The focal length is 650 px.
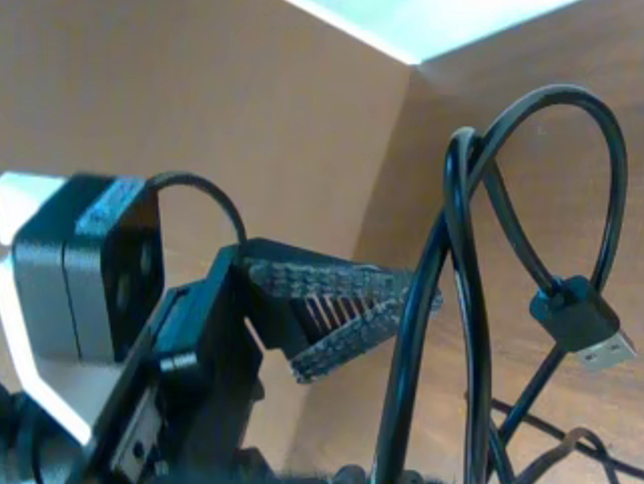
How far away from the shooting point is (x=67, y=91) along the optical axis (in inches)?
35.27

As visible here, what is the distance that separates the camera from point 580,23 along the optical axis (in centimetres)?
71.2

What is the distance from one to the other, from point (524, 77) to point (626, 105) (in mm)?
191

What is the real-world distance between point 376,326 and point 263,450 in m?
0.80

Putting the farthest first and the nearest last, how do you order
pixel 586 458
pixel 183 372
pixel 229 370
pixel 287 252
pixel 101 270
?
pixel 586 458 → pixel 287 252 → pixel 229 370 → pixel 183 372 → pixel 101 270

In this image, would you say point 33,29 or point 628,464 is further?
point 33,29

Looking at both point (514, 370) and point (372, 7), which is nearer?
point (514, 370)

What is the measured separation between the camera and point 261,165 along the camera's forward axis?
98.6 centimetres

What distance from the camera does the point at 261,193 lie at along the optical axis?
0.99m

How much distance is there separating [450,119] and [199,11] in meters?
0.39

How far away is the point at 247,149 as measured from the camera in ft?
3.20

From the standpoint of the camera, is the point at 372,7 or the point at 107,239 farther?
the point at 372,7

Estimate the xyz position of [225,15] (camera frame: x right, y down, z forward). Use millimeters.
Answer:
(-134, -325, 963)

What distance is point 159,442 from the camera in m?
0.20

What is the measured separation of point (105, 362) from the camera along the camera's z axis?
193 millimetres

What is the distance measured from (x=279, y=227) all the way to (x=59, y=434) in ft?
2.57

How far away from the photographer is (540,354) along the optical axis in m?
0.60

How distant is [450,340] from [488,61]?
0.39m

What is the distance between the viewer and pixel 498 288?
0.69 m

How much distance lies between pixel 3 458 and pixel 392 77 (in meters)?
0.92

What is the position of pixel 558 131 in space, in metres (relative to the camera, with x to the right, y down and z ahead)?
(0.256, -0.119, 0.685)

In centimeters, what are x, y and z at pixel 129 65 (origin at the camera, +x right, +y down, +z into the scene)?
(-25.7, -23.9, 92.1)

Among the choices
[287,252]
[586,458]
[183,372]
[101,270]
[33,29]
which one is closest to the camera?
[101,270]
